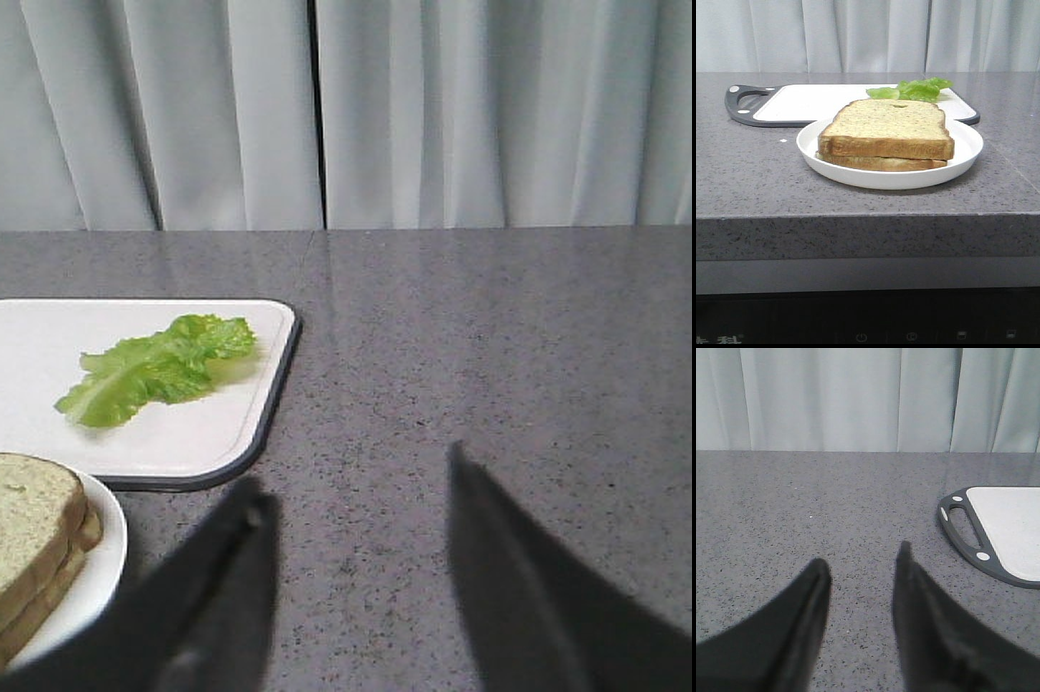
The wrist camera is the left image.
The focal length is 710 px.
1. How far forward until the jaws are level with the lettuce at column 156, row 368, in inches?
15.2
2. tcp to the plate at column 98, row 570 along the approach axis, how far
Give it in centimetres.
20.7
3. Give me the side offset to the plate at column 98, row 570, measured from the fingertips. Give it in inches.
left by 5.3
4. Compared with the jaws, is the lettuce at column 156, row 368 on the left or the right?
left
